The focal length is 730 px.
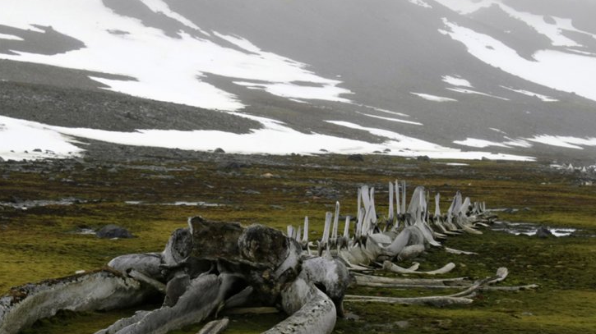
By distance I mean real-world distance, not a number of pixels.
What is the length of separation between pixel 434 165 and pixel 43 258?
1791 inches

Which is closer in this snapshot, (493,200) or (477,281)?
(477,281)

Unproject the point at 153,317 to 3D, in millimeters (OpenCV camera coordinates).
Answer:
(-1156, 1204, 5745)

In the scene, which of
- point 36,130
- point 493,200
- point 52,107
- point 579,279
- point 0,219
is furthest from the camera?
point 52,107

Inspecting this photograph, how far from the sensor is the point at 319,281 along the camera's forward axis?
23.6 ft

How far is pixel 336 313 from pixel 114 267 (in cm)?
230

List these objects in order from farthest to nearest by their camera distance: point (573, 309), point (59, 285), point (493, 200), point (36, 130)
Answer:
point (36, 130) > point (493, 200) > point (573, 309) > point (59, 285)

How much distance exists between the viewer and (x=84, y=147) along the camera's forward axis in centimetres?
3739

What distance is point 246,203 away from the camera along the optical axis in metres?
22.1

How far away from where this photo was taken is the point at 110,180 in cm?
2513

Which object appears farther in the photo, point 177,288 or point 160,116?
point 160,116

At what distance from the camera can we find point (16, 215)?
15298 mm

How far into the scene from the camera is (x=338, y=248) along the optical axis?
34.6 feet

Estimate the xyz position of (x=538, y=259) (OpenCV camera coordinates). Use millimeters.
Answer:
(4231, 1647, 13398)

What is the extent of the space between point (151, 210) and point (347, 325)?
468 inches

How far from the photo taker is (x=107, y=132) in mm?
46891

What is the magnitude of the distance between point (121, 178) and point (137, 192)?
387 centimetres

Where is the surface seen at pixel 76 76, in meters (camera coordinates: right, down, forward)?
(-24.07, -9.82, 76.99)

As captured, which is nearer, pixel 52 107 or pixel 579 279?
pixel 579 279

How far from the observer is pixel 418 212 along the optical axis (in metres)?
14.3

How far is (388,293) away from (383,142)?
219 ft

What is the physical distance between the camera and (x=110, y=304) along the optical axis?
22.9 ft

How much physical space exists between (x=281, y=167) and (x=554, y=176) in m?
19.2
